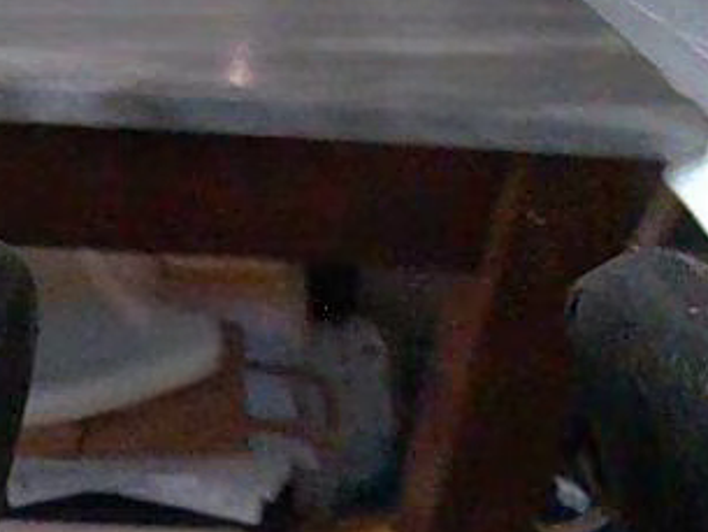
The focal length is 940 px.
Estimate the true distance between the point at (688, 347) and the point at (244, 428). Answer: ~0.771m
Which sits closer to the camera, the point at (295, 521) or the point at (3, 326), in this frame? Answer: the point at (3, 326)
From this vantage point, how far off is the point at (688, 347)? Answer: ~0.083m
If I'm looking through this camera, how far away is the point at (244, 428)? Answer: ~0.831m
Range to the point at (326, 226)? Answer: ~0.418m
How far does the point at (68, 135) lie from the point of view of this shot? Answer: ~0.375m
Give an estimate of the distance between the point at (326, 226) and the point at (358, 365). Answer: ~0.648m
